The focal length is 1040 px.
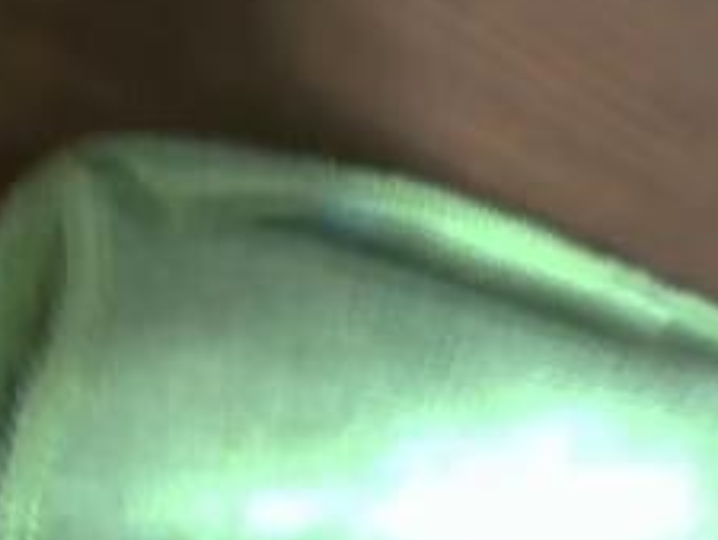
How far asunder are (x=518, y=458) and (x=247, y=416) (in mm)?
57

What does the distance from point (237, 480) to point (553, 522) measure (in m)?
0.071

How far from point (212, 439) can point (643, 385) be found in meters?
0.097

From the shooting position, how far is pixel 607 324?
0.217 meters

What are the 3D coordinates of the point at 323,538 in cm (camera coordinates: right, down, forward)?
(-0.5, 4.3, 16.7)

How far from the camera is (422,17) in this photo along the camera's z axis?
0.203 metres

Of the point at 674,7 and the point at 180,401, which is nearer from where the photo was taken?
the point at 180,401

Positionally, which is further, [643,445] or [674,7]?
[674,7]

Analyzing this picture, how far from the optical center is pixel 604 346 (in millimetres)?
206

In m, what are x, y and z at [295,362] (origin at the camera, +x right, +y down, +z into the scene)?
(-0.009, 0.014, 0.160)

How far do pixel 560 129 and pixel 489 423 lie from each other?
0.247ft

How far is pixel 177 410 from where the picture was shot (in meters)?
0.150

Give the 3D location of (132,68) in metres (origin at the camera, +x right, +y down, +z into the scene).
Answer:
(-0.034, -0.031, 0.171)

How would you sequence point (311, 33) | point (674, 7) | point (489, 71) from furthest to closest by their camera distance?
point (674, 7) → point (489, 71) → point (311, 33)

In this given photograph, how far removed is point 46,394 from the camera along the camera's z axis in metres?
0.141

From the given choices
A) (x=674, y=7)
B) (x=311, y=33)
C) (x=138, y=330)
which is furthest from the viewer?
(x=674, y=7)

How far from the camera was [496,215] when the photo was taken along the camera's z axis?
0.198 m

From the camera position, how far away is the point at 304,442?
162mm

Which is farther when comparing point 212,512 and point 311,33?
point 311,33

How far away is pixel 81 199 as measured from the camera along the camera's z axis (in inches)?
5.80

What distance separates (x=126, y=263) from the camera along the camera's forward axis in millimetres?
147

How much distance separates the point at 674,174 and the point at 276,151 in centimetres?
11.3
